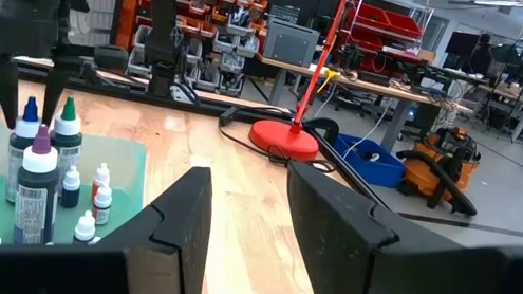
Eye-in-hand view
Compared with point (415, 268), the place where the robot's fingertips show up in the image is higher.
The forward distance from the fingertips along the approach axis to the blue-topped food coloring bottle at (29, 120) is 22.3 centimeters.
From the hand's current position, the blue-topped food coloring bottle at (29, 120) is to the left.
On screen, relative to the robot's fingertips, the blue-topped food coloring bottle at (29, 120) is higher.
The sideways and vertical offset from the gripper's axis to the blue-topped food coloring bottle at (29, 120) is 20.1 centimeters to the left and 6.9 centimeters down.
